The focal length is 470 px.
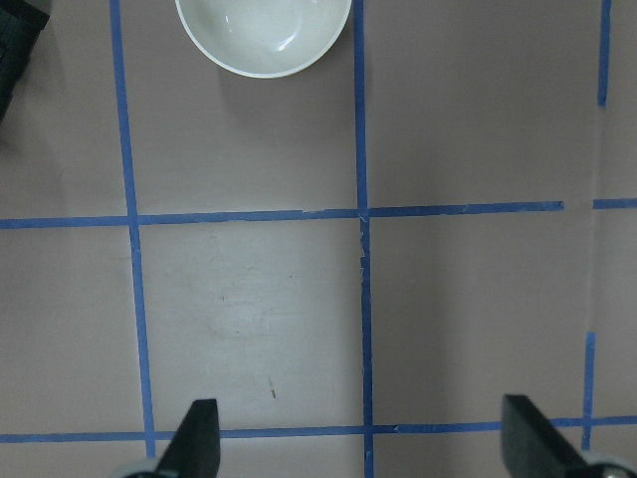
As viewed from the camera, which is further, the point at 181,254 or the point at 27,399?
the point at 27,399

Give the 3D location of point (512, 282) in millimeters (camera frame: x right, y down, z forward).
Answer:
(198, 48, 496)

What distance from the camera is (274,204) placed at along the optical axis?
0.483 m

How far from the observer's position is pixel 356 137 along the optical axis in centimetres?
47.0

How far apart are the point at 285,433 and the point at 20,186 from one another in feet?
1.275

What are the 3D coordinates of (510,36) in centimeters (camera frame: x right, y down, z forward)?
(17.7, -19.5, 44.9)

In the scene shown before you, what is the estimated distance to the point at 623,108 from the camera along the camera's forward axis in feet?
1.500

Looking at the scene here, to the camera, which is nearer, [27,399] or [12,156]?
[12,156]

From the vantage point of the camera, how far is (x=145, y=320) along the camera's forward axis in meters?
0.506

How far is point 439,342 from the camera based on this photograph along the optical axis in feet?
1.671

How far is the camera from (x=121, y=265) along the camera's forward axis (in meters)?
0.495

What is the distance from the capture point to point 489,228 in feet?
1.595

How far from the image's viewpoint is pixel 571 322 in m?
0.504

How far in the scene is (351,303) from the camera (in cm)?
50.2

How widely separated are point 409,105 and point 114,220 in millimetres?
325

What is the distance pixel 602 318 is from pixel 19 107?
647 millimetres

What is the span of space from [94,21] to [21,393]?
41.1 cm

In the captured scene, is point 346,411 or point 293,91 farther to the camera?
point 346,411

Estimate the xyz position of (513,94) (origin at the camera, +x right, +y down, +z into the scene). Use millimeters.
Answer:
(184, -142, 460)

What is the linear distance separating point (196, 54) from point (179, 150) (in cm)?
9.6

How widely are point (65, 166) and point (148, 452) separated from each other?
0.330 meters
